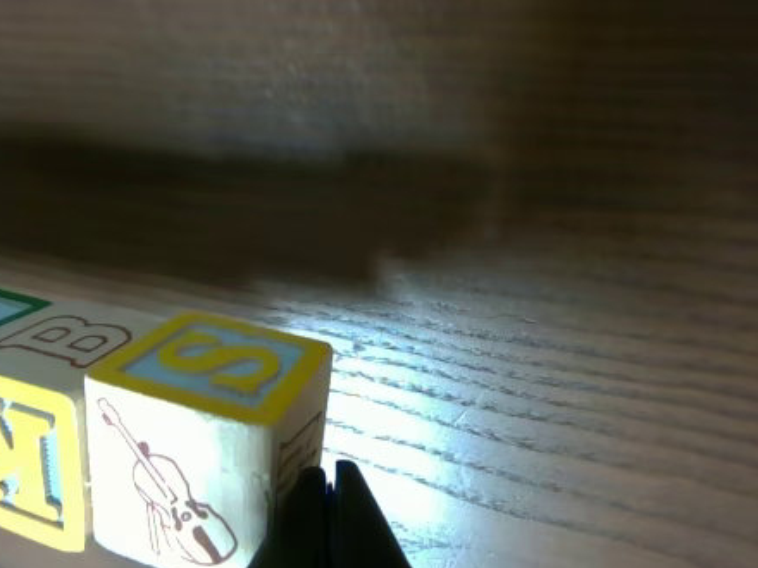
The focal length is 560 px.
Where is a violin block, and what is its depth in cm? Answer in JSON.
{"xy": [205, 396], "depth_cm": 8.1}
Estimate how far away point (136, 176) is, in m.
0.138
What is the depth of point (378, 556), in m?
0.063
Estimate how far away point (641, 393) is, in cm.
12.1
